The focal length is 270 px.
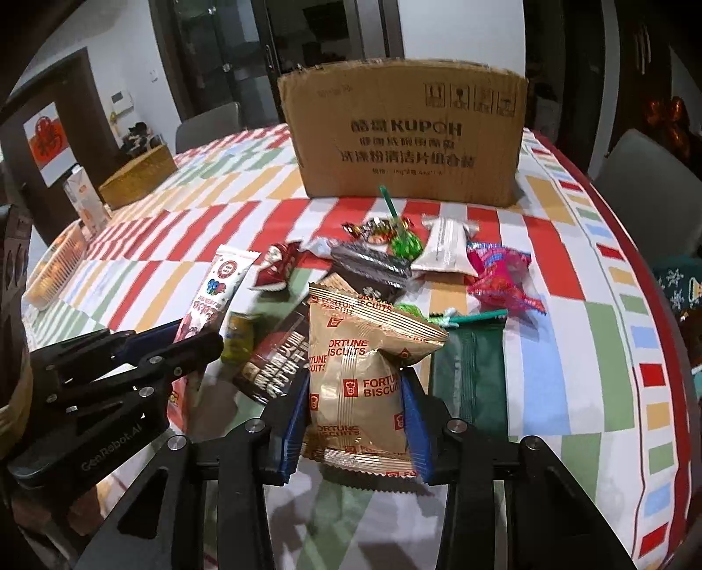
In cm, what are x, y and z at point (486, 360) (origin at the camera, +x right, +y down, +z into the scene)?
(7.8, 3.5, 14.6)

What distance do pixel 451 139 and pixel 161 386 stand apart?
0.908 feet

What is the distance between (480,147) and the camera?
20.3 cm

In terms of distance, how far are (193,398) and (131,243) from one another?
1.263 ft

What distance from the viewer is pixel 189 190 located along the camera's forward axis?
0.418m

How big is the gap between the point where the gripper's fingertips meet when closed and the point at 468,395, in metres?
0.064

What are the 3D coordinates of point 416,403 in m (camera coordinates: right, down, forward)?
(0.021, 0.035, 0.088)

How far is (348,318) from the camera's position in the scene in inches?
4.39

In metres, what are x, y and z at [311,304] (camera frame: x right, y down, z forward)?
(-0.020, 0.001, 0.122)

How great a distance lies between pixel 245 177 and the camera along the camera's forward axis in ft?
1.278

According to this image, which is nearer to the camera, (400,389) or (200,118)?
(400,389)

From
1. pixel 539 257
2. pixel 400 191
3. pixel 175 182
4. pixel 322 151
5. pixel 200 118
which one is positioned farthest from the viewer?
pixel 200 118

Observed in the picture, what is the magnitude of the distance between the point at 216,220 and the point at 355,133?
21.1 centimetres

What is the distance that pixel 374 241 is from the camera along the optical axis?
233mm

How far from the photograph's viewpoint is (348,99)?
19.4cm

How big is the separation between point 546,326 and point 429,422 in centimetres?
14.5

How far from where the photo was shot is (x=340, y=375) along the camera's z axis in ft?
0.327

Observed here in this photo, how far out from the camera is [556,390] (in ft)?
0.435

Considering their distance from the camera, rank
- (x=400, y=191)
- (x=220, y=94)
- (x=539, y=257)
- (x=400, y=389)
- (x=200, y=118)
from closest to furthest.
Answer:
(x=400, y=389) < (x=539, y=257) < (x=400, y=191) < (x=200, y=118) < (x=220, y=94)

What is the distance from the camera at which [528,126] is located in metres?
2.249

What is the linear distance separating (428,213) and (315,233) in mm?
115

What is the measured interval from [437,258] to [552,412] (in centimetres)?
13.5

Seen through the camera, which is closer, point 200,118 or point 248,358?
point 248,358

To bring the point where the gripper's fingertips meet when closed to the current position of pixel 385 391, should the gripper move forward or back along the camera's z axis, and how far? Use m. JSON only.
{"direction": "back", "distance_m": 0.033}

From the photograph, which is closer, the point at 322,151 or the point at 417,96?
the point at 417,96

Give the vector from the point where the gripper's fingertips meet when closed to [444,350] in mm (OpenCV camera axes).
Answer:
(52, -8, 26)

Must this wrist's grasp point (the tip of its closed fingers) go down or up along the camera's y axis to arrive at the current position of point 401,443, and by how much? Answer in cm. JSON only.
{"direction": "down", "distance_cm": 1.8}
